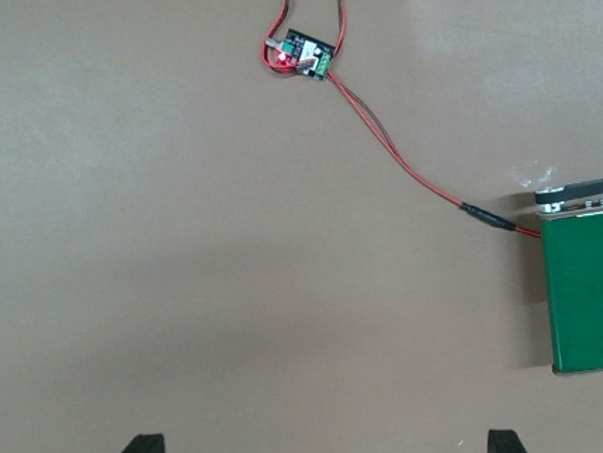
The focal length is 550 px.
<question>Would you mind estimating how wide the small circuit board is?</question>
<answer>34 mm</answer>
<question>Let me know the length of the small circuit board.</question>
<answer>51 mm</answer>
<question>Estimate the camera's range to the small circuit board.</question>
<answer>529 mm</answer>
